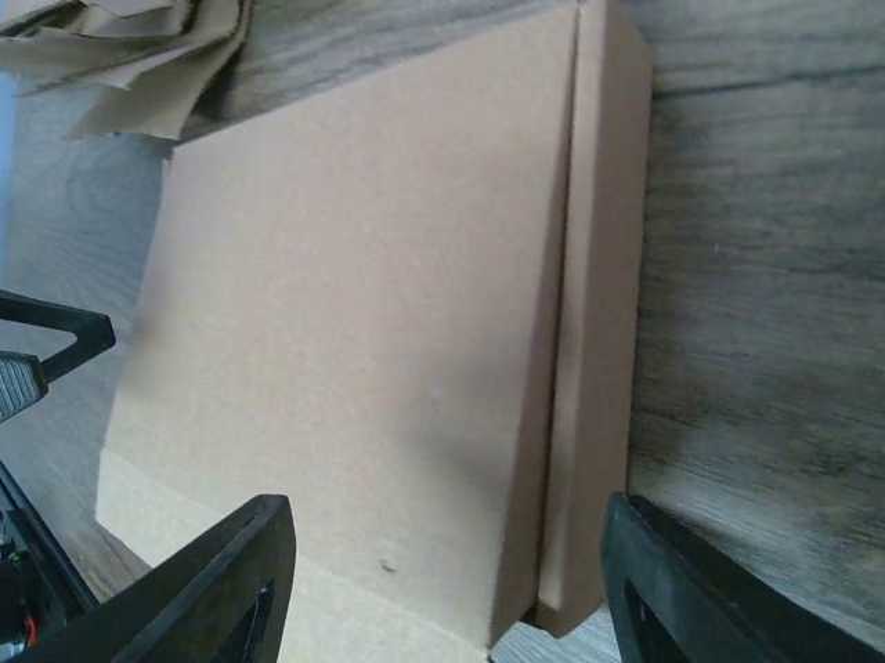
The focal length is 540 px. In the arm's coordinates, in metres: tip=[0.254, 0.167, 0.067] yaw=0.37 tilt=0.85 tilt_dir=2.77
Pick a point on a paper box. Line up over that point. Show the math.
Paper box: at (385, 325)
Spot straight below the gripper: (491, 512)
Gap right in the picture ≈ -0.033 m
Gap up in the picture ≈ 0.040 m
Picture right, in the arm's axes = (cos(yaw), sin(yaw)) = (cos(0.37), sin(0.37)) = (0.932, 0.362)
Picture up, in the arm's axes = (-sin(yaw), cos(yaw)) = (-0.362, 0.932)
Move = gap right × picture right + gap up × picture up = -0.033 × (0.932, 0.362) + 0.040 × (-0.362, 0.932) = (-0.045, 0.025) m
Target = tip + move = (0.254, 0.167) + (-0.045, 0.025) = (0.209, 0.192) m
Length of the move = √((-0.045)² + 0.025²) = 0.051 m
Already lined up (within 0.02 m)? 0.051 ≥ 0.02, so no
